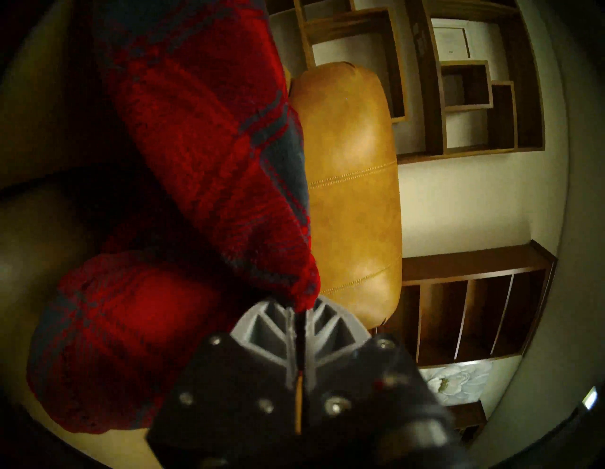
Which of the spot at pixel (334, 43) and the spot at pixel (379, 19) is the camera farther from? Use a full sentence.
Of the two, the spot at pixel (334, 43) and the spot at pixel (379, 19), the farther is the spot at pixel (334, 43).
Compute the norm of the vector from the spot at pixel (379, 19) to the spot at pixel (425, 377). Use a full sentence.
The real-world distance between the spot at pixel (379, 19) and the spot at pixel (425, 377) is approximately 2.96 meters.
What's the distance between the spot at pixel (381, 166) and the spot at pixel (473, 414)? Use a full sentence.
A straight line from the spot at pixel (381, 166) to the spot at pixel (473, 414) would be 3.26 meters long.
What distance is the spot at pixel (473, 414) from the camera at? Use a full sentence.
Measured from the camera, the spot at pixel (473, 414) is 2.06 meters away.
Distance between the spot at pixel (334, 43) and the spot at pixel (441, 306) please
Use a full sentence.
The spot at pixel (334, 43) and the spot at pixel (441, 306) are 2.06 meters apart.
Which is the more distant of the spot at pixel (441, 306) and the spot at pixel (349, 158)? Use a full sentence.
Comparing how far the spot at pixel (441, 306) and the spot at pixel (349, 158) are from the camera, the farther is the spot at pixel (441, 306).
